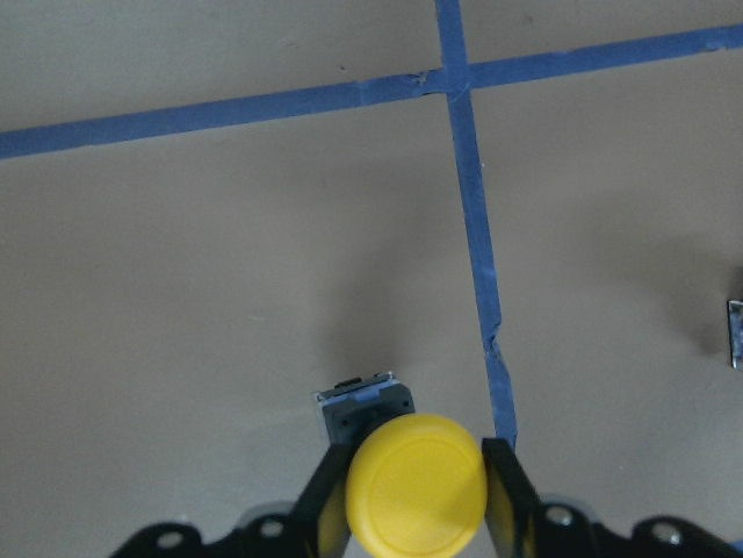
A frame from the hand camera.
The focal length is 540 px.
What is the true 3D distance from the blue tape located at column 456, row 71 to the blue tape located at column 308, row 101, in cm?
6.2

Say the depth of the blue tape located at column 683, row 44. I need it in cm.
22.7

